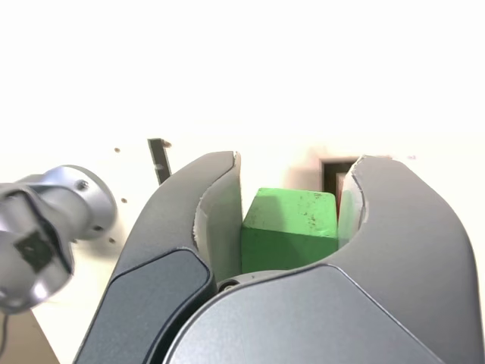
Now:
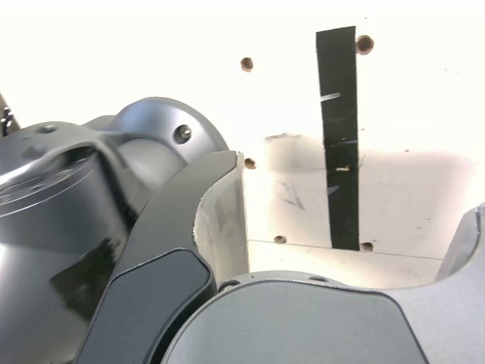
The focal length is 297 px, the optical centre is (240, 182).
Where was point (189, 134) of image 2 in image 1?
[86, 185]
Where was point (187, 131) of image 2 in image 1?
[85, 183]
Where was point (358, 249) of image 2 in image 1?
hidden
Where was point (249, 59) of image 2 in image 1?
[118, 148]
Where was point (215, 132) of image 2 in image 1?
[102, 183]
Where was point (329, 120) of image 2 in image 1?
[160, 178]
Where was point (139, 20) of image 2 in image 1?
[57, 124]
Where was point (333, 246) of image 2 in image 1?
hidden
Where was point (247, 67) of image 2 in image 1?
[117, 151]
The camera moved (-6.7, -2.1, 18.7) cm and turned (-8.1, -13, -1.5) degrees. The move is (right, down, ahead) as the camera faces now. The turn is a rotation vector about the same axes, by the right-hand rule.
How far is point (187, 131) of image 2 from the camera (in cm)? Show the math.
Match in image 1: (85, 183)
Lens distortion: small
With the camera's turn undone = (85, 183) rotated by (8.1, 13, 1.5) degrees = (162, 139)
Disparity in x = 162 - 187 = -25 px
Pixels from centre = 162 - 240 = -78 px
Depth = (focal length * move right - pixels from centre * move ahead) / disparity = (297 * (-6.7) - (-78) * 18.7) / (-25) = (-1989.9 - (-1458.6)) / (-25) = -531.3 / (-25) = 21.3 cm
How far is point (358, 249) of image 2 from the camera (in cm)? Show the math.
Match in image 1: hidden, so can't triangulate
Depth: about 22.0 cm
